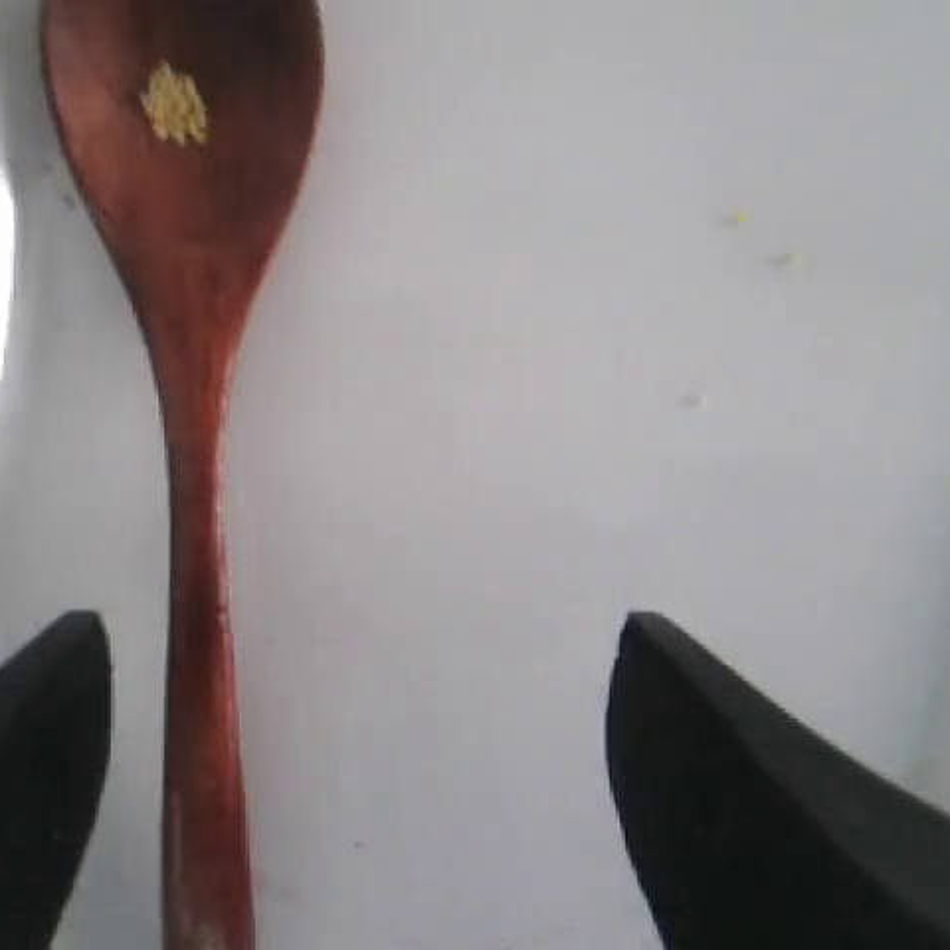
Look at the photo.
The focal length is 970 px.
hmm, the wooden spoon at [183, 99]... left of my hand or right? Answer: Left.
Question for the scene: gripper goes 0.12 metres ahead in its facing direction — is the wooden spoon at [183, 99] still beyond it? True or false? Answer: False
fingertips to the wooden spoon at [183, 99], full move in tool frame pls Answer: Left by 0.029 metres, up by 0.067 metres, forward by 0.067 metres.
